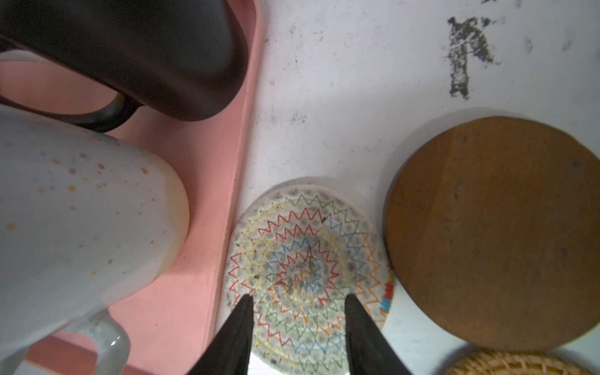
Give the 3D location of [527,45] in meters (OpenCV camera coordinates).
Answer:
(0.130, -0.074, 0.119)

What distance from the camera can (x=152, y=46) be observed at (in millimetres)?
88

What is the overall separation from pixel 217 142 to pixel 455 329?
17.2 cm

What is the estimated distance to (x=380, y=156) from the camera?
0.129 m

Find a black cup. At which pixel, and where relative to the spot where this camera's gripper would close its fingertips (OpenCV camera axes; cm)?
[130,48], offset (-6.7, -10.2, -1.0)

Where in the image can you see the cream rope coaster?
(305,247)

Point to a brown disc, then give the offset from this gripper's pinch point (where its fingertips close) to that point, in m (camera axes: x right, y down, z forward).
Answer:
(487, 227), offset (0.098, -0.030, 0.014)

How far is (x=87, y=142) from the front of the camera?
89 mm

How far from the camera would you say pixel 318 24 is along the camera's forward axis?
0.141m

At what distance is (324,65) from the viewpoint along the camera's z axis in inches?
5.47

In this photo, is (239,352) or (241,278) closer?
(239,352)

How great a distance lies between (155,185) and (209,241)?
51mm

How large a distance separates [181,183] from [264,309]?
92mm

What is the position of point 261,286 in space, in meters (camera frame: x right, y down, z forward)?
(-0.023, 0.060, 0.132)

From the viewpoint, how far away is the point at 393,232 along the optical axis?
116 mm

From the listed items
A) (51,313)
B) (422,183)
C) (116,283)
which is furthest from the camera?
(422,183)

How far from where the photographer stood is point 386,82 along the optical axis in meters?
0.131

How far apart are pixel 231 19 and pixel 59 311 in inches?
5.86

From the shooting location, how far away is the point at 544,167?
10.6 cm
